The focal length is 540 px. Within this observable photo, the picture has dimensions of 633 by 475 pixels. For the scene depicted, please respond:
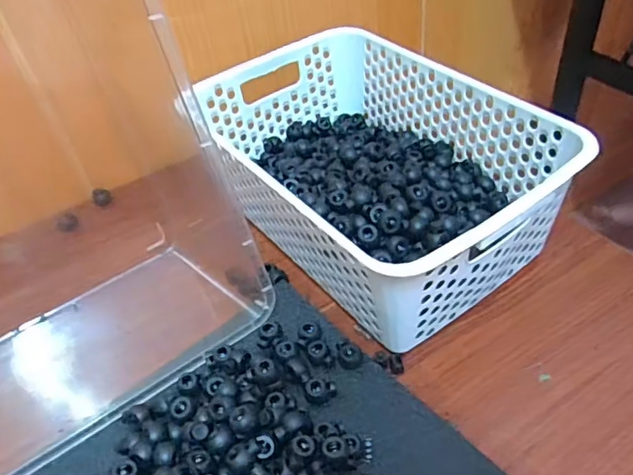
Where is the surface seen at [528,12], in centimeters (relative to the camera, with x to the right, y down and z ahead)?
(30.4, -31.9, 78.4)

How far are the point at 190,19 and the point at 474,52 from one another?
0.391 meters

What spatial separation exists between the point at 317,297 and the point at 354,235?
92 mm

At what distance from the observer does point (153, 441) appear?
344 mm

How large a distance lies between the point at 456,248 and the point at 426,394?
0.113 m

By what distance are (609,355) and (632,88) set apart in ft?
1.553

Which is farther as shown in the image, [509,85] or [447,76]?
[509,85]

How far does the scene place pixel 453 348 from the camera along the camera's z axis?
40.6cm

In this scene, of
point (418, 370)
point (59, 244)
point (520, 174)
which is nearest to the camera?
point (418, 370)

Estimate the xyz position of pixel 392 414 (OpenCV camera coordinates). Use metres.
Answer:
(0.052, 0.121, 0.362)

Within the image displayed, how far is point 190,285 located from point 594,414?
0.339 meters

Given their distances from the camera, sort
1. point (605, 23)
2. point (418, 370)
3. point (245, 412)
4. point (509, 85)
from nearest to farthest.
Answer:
point (245, 412) < point (418, 370) < point (509, 85) < point (605, 23)

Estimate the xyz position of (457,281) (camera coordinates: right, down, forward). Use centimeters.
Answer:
(9.7, 3.0, 36.8)

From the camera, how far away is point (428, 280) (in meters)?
0.344

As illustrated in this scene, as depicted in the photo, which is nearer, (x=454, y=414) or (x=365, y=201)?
(x=454, y=414)

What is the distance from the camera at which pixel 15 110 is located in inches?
20.74

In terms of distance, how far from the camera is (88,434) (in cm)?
37.3

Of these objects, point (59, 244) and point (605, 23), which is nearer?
point (59, 244)

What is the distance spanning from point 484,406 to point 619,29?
32.29 inches

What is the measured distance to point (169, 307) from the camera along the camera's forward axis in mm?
481

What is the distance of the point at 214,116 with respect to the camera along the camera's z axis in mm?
526

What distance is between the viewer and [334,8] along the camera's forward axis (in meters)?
0.618

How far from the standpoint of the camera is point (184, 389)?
0.386 metres
